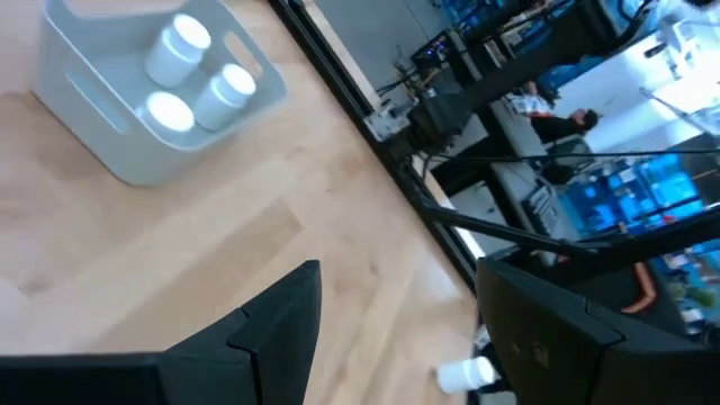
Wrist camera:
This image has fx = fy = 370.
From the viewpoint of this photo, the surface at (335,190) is 54.5 cm away.
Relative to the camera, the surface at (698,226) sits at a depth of 55.0 cm.
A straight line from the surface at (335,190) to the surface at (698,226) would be 55.4 cm long.
